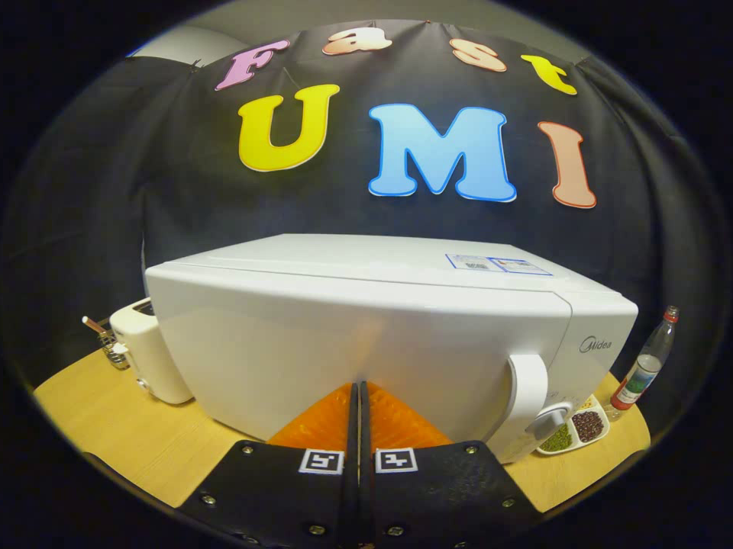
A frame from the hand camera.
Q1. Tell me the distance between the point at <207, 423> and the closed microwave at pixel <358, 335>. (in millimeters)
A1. 308 millimeters

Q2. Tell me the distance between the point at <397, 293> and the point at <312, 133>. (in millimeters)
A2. 594 millimeters

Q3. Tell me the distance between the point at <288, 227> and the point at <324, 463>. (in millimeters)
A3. 586 millimeters

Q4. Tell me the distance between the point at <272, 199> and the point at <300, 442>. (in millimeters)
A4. 611 millimeters

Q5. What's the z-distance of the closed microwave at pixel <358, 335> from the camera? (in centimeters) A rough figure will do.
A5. 12 centimeters

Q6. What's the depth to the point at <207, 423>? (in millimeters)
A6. 228 millimeters

